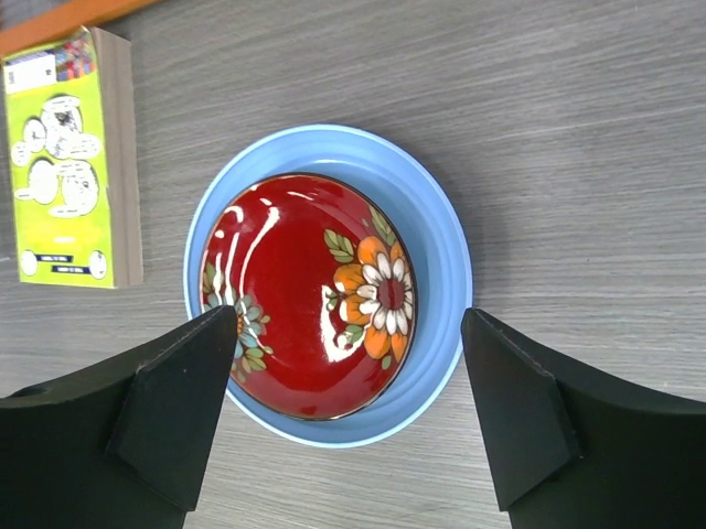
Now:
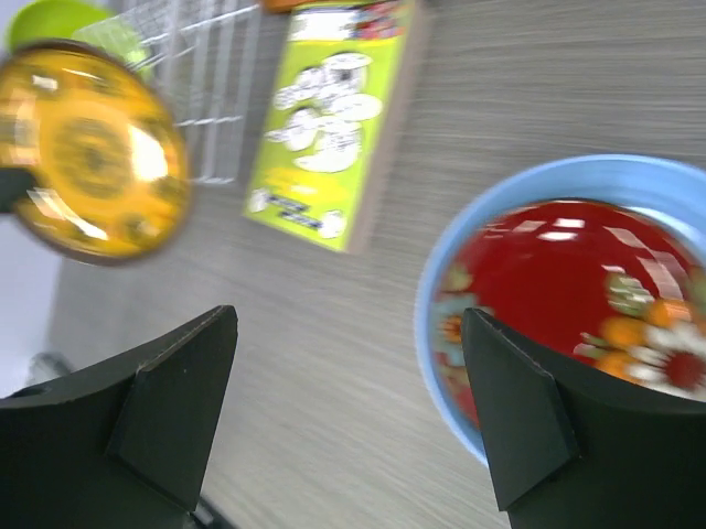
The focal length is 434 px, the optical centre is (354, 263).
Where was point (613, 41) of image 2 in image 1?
[271, 32]
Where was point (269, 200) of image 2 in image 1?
[39, 257]
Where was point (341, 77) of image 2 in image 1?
[61, 121]
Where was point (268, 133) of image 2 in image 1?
[18, 193]
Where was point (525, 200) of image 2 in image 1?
[236, 190]
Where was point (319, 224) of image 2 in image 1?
[89, 268]
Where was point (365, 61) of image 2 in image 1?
[75, 101]
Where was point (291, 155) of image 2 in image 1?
[44, 209]
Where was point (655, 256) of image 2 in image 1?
[341, 205]
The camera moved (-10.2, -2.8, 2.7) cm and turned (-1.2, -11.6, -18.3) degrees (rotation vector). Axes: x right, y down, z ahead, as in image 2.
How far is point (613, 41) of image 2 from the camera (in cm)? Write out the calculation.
Same point in image 1: (271, 32)
Lens distortion: small
Corrected for the turn = (271, 32) rotated by (1.2, 11.6, 18.3) degrees = (437, 20)
Shift in x = 437 - 613 = -176 px
Pixels from centre = 437 - 354 = 83 px
Depth = (focal length * move right - pixels from centre * move ahead) / shift = (434 * (-10.2) - 83 * 2.7) / (-176) = (-4426.8 - 224.1) / (-176) = -4650.9 / (-176) = 26.4 cm
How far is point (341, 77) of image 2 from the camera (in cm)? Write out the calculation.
Same point in image 1: (61, 121)
Lens distortion: small
Corrected for the turn = (61, 121) rotated by (1.2, 11.6, 18.3) degrees = (225, 60)
Shift in x = 225 - 341 = -116 px
Pixels from centre = 225 - 354 = -129 px
Depth = (focal length * move right - pixels from centre * move ahead) / shift = (434 * (-10.2) - (-129) * 2.7) / (-116) = (-4426.8 - (-348.3)) / (-116) = -4078.5 / (-116) = 35.2 cm
